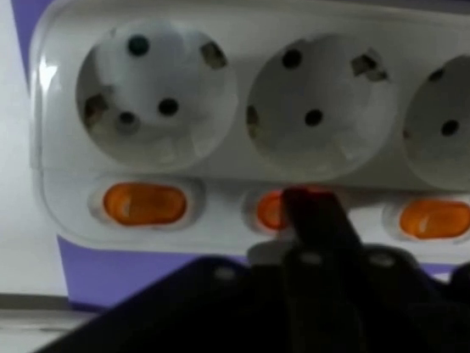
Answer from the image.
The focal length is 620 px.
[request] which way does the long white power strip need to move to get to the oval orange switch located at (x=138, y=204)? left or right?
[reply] left
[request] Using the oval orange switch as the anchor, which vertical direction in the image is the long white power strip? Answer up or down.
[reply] up
